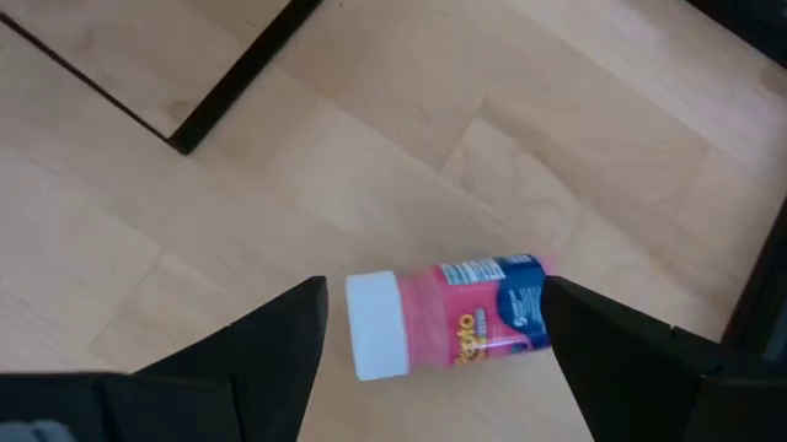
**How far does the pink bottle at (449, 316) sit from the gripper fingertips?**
3.2 cm.

